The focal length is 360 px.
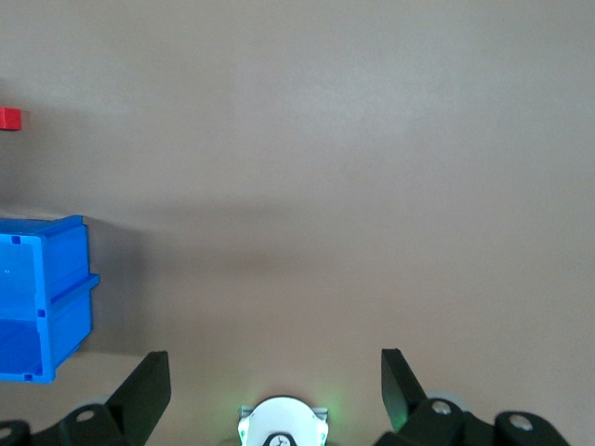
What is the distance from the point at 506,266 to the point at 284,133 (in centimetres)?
48.3

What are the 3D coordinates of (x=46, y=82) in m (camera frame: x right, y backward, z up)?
(-0.444, -0.623, 0.249)

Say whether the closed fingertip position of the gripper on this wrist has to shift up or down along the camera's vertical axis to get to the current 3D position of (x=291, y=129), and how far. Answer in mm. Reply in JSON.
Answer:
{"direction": "up", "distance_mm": 227}

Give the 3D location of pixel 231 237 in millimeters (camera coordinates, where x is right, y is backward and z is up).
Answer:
(-127, -677, -24)

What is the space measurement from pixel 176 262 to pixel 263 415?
0.353 m

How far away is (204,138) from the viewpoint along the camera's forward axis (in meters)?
0.638

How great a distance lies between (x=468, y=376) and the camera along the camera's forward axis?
73.0cm

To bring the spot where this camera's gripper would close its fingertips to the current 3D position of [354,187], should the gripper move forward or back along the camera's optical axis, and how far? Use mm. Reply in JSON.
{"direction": "forward", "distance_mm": 488}

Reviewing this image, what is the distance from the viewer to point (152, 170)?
2.141ft

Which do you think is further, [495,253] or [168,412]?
[168,412]

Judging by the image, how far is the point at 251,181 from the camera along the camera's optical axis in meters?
0.653

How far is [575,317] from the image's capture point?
697mm

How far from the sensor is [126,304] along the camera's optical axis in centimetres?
71.1

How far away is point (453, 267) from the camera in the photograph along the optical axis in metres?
0.680

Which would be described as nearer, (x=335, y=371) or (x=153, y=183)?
(x=153, y=183)

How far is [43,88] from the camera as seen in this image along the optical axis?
2.051 ft

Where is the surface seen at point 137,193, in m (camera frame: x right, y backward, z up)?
(-0.301, -0.662, 0.057)

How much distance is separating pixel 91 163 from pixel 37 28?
235 mm

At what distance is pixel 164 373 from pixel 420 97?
60.6cm

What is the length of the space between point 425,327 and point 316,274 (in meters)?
0.242

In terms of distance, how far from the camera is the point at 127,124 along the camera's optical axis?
63.6 centimetres

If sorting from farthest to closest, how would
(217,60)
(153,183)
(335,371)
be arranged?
(335,371)
(153,183)
(217,60)

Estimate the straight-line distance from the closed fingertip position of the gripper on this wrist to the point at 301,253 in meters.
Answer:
0.517

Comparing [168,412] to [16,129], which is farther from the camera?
[168,412]

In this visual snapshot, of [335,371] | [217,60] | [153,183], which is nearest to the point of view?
[217,60]

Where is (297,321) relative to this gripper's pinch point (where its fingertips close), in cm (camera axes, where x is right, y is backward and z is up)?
(0.5, -54.8, -13.3)

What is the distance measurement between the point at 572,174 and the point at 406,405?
2.325 ft
